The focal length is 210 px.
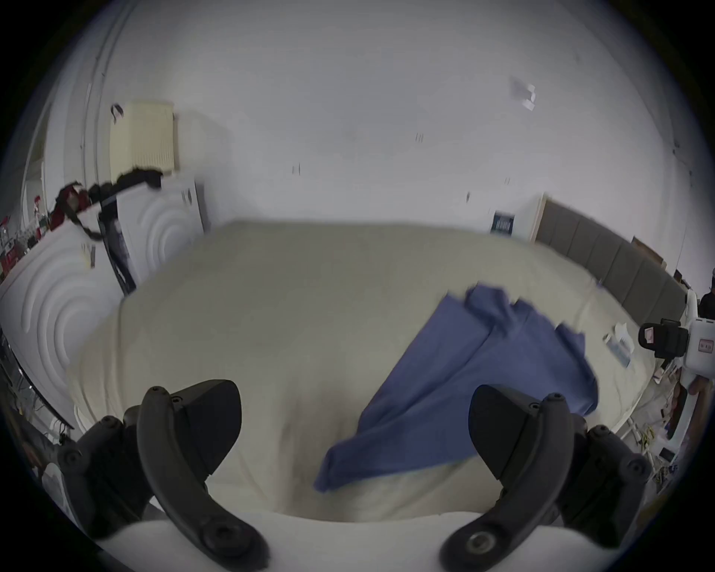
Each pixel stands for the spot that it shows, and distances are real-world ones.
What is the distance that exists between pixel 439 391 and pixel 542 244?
1346mm

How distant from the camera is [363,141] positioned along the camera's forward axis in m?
0.905

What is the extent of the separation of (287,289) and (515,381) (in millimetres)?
537

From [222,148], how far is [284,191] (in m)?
0.481

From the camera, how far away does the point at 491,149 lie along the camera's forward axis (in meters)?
0.890

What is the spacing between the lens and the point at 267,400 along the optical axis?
27.1 centimetres

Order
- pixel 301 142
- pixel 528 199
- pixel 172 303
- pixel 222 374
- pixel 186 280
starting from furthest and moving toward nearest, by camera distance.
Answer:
pixel 528 199
pixel 301 142
pixel 186 280
pixel 172 303
pixel 222 374

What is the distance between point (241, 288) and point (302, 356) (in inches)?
11.16

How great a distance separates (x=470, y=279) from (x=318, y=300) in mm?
450

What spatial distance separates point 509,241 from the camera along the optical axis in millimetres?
981

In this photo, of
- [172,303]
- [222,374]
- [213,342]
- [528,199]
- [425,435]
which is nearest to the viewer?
[425,435]

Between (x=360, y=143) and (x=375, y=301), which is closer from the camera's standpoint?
(x=375, y=301)

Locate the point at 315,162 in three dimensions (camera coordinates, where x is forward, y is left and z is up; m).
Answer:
(0.959, 0.220, 0.644)

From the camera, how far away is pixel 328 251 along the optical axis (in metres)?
0.704

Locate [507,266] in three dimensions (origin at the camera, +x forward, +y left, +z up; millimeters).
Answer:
(689, -578, 81)

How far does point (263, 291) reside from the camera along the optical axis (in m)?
0.493

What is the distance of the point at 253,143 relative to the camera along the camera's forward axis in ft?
2.864

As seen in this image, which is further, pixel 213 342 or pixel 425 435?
pixel 213 342

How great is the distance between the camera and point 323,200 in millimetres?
1072

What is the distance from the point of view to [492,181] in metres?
0.996

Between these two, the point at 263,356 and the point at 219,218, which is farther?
the point at 219,218

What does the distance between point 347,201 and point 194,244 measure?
2.612ft

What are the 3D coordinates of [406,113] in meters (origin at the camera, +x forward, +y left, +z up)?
(0.820, -0.245, 0.881)
